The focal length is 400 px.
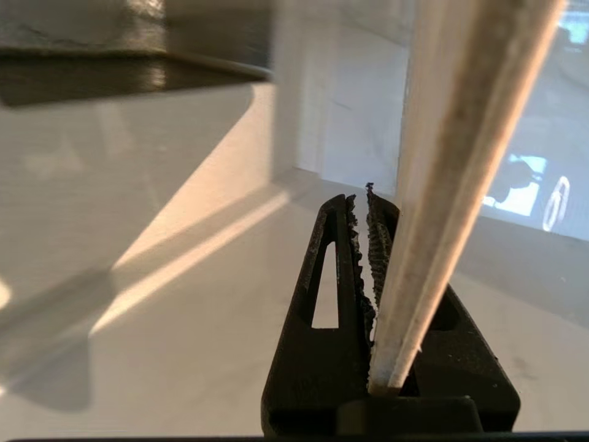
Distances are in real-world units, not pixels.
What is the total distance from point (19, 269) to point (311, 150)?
0.55 metres

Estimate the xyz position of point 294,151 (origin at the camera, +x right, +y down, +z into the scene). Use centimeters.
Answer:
(0.2, -13.2, 76.4)

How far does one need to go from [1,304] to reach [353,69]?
23.86 inches

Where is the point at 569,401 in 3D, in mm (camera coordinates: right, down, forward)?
(238, 157, 323)

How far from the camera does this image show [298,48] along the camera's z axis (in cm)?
68.7

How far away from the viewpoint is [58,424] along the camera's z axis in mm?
276

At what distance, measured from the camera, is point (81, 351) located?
32.3 centimetres

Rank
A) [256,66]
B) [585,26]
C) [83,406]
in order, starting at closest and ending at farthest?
[83,406]
[585,26]
[256,66]

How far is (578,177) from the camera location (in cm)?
55.1

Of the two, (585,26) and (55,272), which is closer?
(55,272)

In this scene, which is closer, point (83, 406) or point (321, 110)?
point (83, 406)

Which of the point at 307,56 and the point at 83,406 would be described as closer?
the point at 83,406

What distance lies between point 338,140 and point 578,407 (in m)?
0.55

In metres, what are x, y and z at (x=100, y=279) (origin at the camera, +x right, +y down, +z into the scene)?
(-0.173, 0.053, 0.369)

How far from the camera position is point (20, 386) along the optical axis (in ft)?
0.97

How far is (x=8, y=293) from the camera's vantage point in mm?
305

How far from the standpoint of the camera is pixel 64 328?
0.33m

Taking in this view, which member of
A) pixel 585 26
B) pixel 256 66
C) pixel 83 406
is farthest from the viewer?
pixel 256 66

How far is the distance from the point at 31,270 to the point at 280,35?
1.674 ft

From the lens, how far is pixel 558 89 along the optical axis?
0.51 metres

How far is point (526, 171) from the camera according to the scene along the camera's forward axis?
1.809 ft

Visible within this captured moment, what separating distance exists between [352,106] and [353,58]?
0.08m

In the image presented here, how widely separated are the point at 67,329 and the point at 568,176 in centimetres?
64.4
